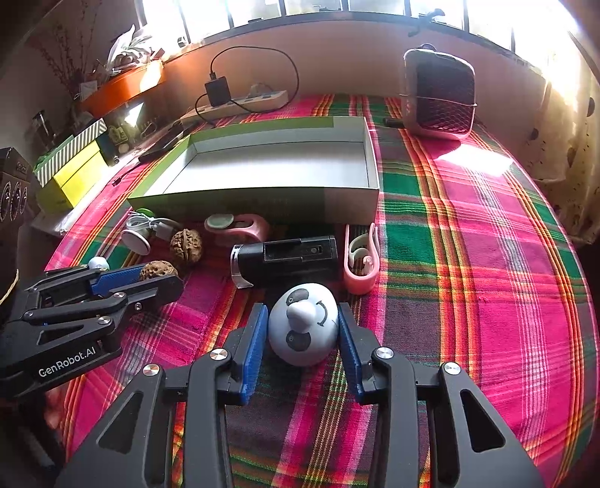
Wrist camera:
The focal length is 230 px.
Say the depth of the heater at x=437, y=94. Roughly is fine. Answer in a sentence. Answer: The estimated depth of the heater at x=437, y=94 from the camera is 21 centimeters.
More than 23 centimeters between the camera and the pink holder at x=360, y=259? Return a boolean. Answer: false
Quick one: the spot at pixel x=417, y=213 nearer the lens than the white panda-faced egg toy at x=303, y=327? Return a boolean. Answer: false
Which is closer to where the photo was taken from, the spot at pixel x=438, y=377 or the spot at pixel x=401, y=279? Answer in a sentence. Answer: In the depth comparison of the spot at pixel x=438, y=377 and the spot at pixel x=401, y=279, the closer one is the spot at pixel x=438, y=377.
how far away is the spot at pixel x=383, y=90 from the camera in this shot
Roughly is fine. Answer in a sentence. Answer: The distance between the lens and the spot at pixel x=383, y=90 is 41 centimeters.
